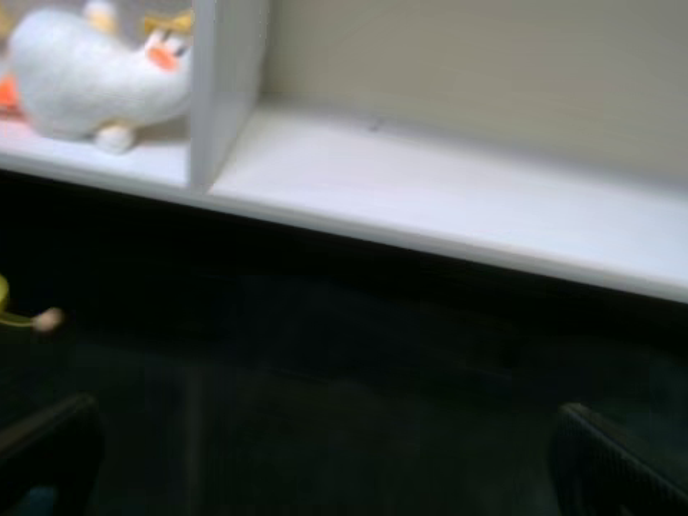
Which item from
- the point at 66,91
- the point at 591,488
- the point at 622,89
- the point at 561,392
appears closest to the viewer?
the point at 591,488

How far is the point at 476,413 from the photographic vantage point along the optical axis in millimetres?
290

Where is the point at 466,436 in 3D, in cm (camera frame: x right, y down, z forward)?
(7.2, 10.5, 27.7)

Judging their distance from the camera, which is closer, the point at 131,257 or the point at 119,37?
the point at 119,37

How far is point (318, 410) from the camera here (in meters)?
0.271

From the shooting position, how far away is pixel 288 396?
274mm

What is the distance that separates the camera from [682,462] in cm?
29.3

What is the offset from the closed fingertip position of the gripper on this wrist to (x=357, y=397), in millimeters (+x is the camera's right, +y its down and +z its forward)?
(12, 53, 184)

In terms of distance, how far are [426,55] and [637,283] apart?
234 millimetres

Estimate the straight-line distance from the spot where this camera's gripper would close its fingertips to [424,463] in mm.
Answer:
186

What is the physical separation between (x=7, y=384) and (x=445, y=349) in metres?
0.264

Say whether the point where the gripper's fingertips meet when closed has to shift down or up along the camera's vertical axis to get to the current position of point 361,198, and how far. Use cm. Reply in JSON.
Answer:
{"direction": "up", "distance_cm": 7.0}

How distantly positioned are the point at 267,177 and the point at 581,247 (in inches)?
8.21

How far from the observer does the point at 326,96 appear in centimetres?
41.2

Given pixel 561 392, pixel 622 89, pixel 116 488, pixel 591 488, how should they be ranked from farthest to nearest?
pixel 622 89 > pixel 561 392 > pixel 116 488 > pixel 591 488

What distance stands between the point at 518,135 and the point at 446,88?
0.263 ft

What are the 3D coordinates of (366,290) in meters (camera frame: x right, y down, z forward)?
(0.016, 0.024, 0.354)

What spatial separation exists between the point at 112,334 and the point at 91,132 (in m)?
0.124

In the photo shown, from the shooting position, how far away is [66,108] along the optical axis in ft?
0.860

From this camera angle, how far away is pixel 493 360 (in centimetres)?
32.5

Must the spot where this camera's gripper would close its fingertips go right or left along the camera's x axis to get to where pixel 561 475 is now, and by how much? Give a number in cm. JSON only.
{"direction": "right", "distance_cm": 4.7}

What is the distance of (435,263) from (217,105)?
0.217 metres

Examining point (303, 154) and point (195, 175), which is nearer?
point (195, 175)

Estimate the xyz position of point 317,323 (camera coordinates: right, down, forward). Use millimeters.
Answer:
(-18, 45, 321)

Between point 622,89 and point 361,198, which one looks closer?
point 361,198

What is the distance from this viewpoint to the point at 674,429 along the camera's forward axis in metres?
0.312

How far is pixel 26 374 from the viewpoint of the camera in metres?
0.251
